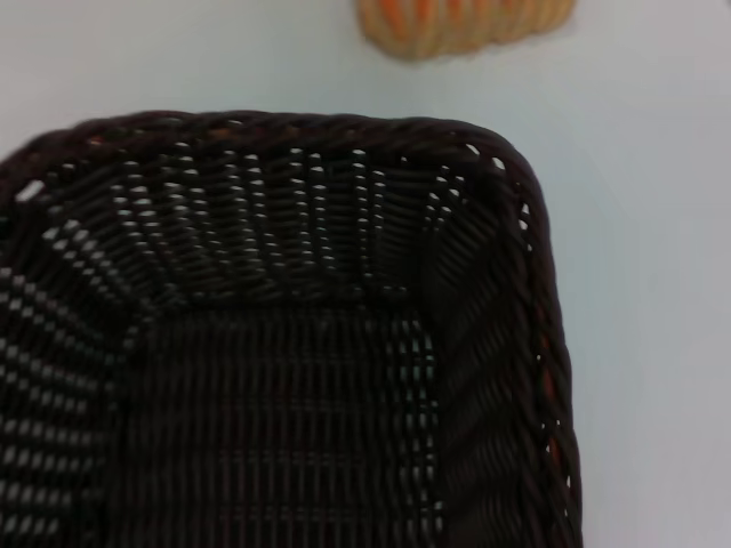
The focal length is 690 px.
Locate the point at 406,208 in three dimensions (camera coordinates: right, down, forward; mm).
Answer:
(14, -28, 291)

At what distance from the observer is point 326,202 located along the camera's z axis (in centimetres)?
28.7

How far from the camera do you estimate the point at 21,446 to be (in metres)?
0.264

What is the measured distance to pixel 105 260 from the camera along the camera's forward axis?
296 mm

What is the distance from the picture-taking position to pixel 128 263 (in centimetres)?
30.3

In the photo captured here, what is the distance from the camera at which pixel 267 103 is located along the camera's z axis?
15.27 inches

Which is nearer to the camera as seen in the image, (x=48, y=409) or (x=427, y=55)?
(x=48, y=409)

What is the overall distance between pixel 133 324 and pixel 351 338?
0.102 metres

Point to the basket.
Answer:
(286, 125)

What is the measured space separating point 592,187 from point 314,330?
18.6 centimetres

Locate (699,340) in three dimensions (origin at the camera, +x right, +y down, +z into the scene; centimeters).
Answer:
(17.1, 3.4, 36.5)

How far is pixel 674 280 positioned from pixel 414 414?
170mm

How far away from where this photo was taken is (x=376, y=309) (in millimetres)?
337

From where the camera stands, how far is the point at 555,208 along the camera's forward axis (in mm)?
388

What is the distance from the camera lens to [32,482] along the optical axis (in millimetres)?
266

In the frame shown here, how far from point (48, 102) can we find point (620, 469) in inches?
13.44

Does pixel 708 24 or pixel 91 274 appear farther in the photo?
pixel 708 24
